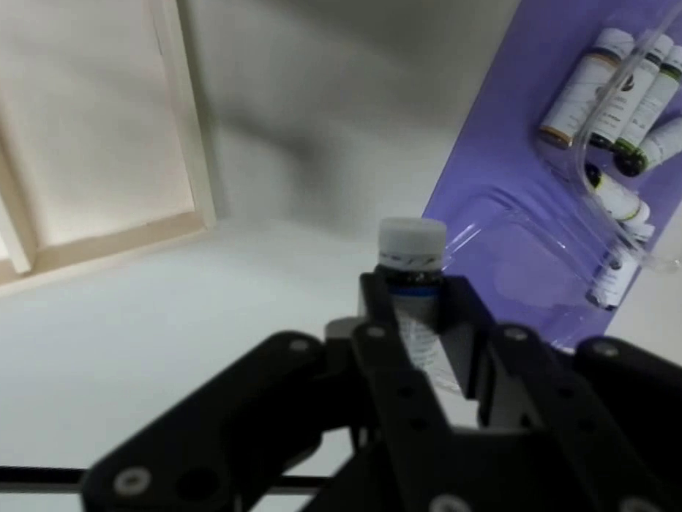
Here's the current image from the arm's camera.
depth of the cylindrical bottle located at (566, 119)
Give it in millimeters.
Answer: 353mm
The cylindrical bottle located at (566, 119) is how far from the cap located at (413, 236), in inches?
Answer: 9.5in
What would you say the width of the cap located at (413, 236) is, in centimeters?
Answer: 2.1cm
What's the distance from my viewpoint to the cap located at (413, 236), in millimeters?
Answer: 168mm
